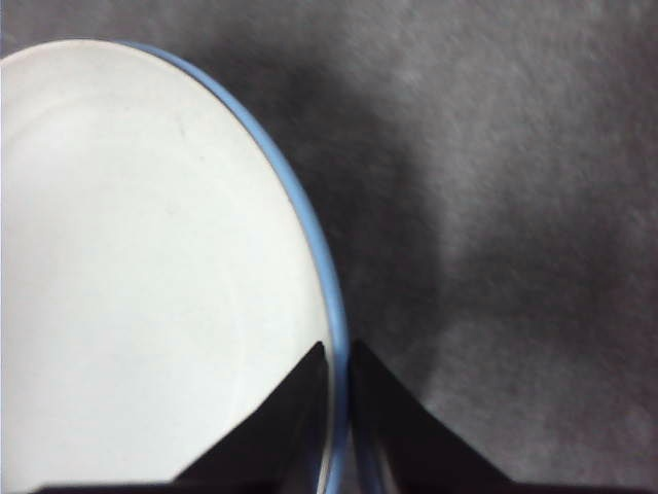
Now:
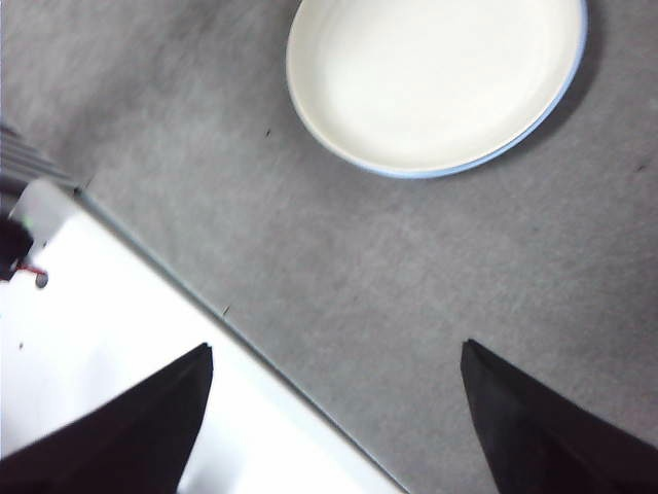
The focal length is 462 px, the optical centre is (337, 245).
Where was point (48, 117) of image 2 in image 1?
out of view
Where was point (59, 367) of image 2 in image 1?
out of view
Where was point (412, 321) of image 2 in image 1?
out of view
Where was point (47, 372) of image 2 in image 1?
out of view
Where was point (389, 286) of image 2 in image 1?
out of view
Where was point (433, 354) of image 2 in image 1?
out of view
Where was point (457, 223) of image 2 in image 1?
out of view
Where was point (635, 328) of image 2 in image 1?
out of view
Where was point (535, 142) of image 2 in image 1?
out of view
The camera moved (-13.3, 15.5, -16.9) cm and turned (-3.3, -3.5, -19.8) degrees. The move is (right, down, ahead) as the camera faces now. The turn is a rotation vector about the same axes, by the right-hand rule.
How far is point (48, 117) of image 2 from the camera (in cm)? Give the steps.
Match in image 1: out of view, so can't triangulate
Depth ≈ 52.1 cm
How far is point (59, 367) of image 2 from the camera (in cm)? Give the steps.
Match in image 1: out of view, so can't triangulate
Depth ≈ 43.5 cm
